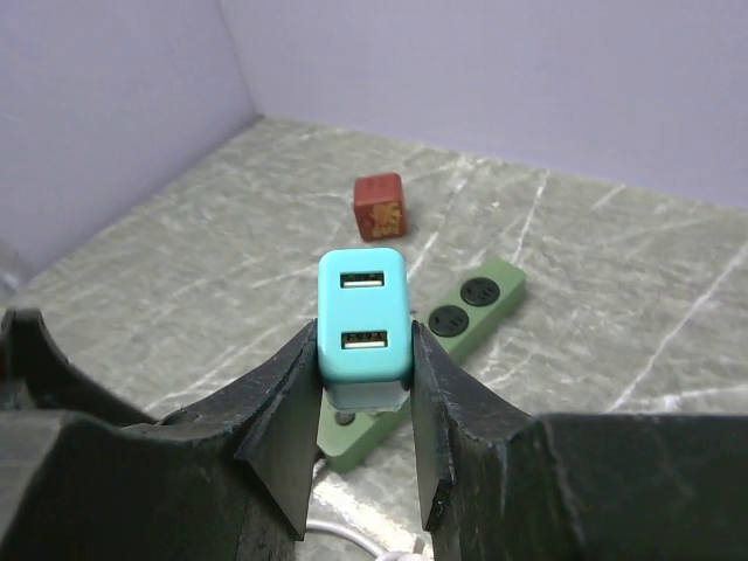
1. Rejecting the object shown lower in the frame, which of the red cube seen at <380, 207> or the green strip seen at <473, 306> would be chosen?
The red cube.
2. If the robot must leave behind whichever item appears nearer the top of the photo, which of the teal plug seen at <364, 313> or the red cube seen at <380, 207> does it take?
The teal plug.
